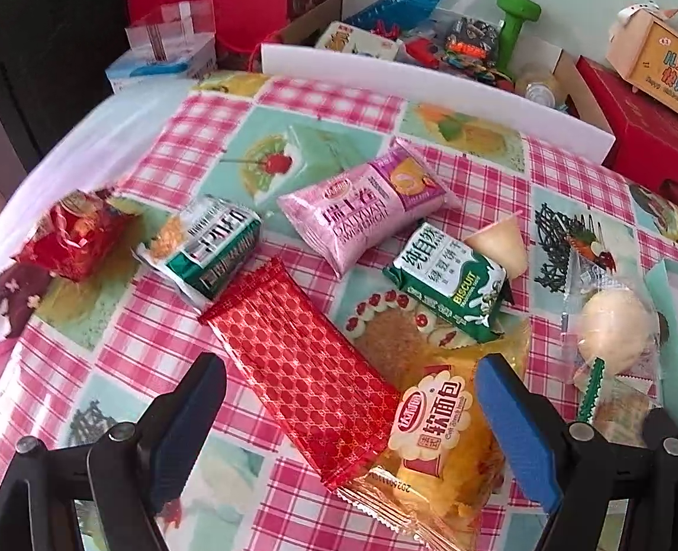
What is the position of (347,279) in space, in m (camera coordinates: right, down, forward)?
(0.005, 0.002, 0.225)

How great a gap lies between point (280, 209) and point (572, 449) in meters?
0.225

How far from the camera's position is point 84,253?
0.176 meters

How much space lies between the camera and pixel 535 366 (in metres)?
0.197

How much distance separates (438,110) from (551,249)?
0.545 ft

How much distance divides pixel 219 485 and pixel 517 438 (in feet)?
0.477

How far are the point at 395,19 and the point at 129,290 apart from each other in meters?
0.536

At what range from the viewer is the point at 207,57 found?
0.438 meters

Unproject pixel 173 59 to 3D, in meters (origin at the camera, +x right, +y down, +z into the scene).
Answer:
(-0.225, -0.287, 0.390)

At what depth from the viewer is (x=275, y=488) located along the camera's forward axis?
15.7 centimetres

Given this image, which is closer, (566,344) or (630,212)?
(566,344)

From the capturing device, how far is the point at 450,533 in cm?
11.3

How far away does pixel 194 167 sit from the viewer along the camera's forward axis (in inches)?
10.28

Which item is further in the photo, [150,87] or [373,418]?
[150,87]

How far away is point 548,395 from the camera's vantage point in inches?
7.37

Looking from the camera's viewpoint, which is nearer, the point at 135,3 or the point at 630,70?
the point at 630,70

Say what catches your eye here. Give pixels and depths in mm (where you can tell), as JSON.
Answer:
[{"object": "long red pack", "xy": [302, 363], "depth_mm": 183}, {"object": "red box", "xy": [670, 150]}, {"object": "yellow bread pack", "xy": [439, 440], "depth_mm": 128}, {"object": "small red pack", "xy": [71, 232], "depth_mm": 176}, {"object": "pink pack", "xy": [362, 209], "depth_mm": 213}, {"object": "black cabinet", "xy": [48, 31]}]

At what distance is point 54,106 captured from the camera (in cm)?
39.6
